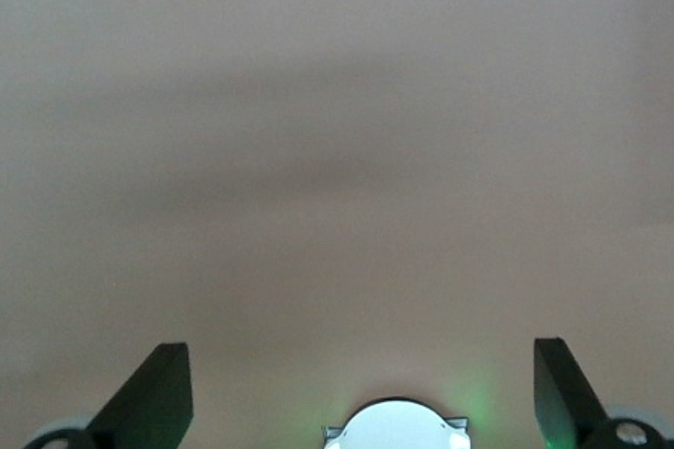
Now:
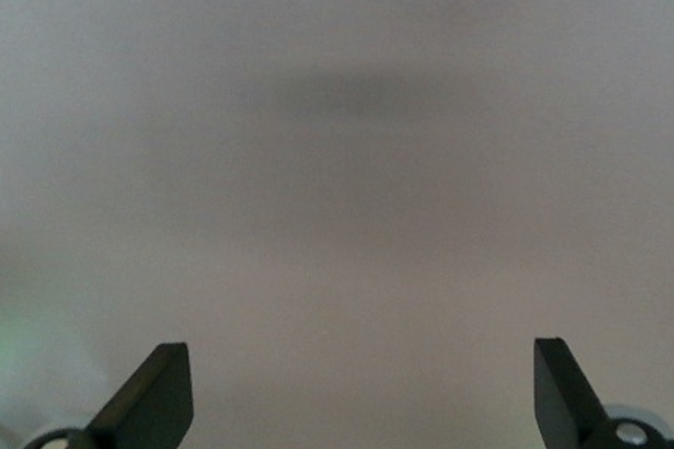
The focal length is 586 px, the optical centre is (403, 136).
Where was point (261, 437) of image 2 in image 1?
[69, 410]
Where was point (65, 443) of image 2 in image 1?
on the gripper
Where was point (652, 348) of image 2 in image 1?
[371, 240]
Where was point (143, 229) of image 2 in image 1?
out of view
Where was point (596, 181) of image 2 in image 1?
[299, 107]
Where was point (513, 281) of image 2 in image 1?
[257, 202]
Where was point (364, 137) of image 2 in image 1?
[120, 98]
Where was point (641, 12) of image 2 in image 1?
out of view
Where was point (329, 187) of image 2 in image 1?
[98, 145]
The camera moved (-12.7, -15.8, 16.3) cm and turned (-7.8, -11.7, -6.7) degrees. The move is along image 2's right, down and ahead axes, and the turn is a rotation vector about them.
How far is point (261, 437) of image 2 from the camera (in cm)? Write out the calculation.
Match in image 1: (69, 410)
Lens distortion: small
Without the rotation = (69, 410) rotated by (7.8, 11.7, 6.7) degrees = (203, 271)
Shift in y = 271 - 437 = -166 px
Pixels from centre = 271 - 136 = 135 px
Depth = (focal length * move down - pixels from centre * move ahead) / shift = (586 * (-15.8) - 135 * 16.3) / (-166) = (-9258.8 - 2200.5) / (-166) = -11459.3 / (-166) = 69.0 cm
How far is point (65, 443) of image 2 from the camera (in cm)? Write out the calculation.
Match in image 1: it moves with the camera, so can't triangulate
Estimated depth ~ 10.4 cm
